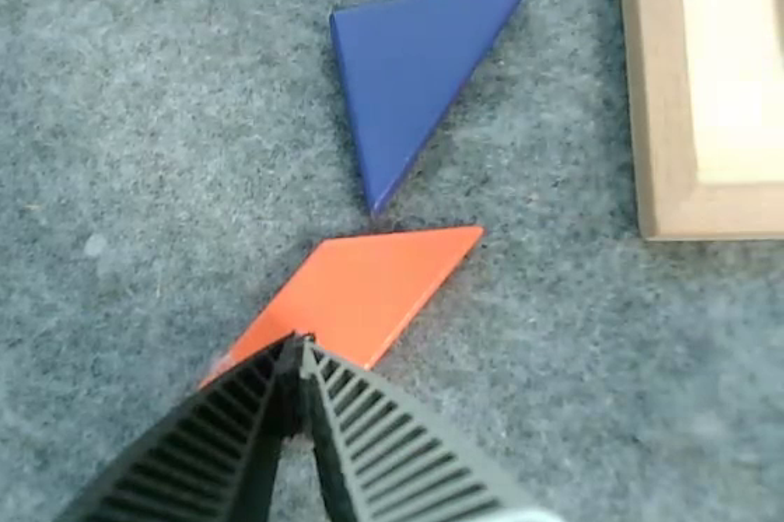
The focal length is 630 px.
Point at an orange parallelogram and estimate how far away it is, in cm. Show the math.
Location: (366, 293)
Edges: (298, 268), (390, 346)
Apparent size = √((390 - 298)² + (346 - 268)²) = 121 px
Real size ≈ 2.5 cm
Distance = focal length · real size / apparent size = 630 · 2.5 / 121 = 13.0 cm
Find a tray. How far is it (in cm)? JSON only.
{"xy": [664, 80], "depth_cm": 13.7}
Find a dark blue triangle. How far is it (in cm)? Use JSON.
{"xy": [413, 59], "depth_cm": 13.9}
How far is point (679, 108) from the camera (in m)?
0.134
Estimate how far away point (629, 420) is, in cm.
13.0
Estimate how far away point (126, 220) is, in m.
0.149
